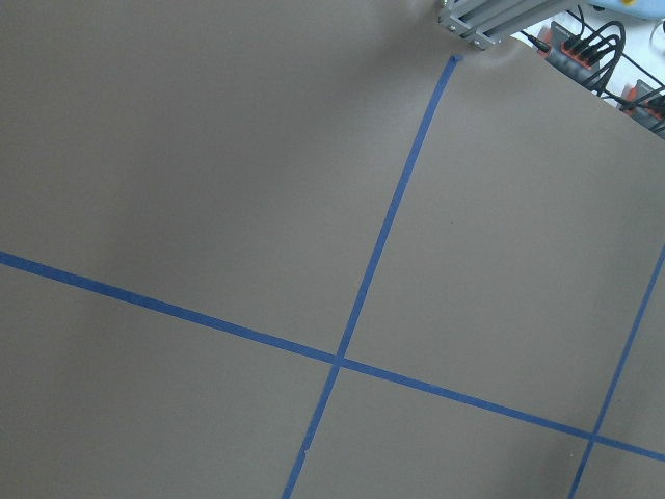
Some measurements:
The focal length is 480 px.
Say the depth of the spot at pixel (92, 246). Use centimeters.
43.3 cm.
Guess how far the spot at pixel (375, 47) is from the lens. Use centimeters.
49.3 cm.
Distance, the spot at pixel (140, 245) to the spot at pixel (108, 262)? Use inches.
1.2 in.
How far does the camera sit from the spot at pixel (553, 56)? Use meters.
0.660 m.
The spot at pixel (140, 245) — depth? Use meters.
0.446 m.
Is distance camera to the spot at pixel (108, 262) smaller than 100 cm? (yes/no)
Yes.
